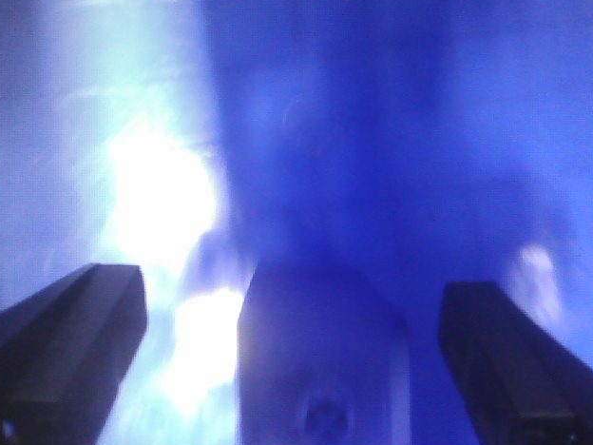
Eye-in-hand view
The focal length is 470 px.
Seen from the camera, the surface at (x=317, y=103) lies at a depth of 18.0 cm.
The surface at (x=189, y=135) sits 18.0 cm from the camera.
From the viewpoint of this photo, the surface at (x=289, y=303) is 13.9 cm away.
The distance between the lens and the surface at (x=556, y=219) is 18.0 cm.
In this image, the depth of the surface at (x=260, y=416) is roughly 11.6 cm.
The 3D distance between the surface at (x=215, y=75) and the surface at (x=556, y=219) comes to 14.0 cm.
